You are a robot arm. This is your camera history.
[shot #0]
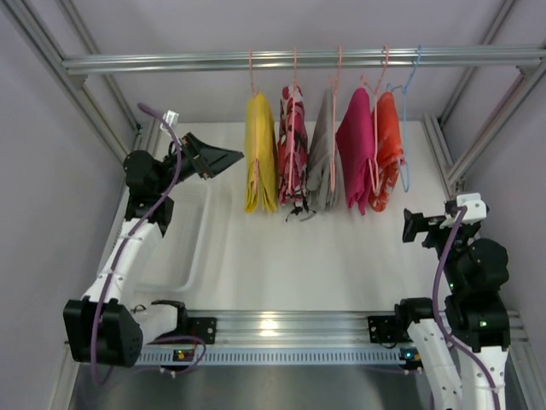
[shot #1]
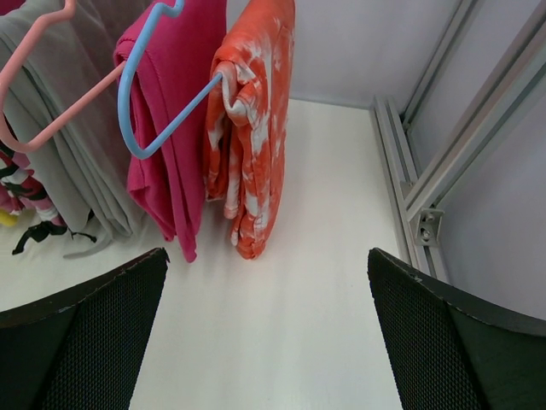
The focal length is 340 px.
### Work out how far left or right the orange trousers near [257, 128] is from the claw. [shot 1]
Left by 0.9 centimetres.

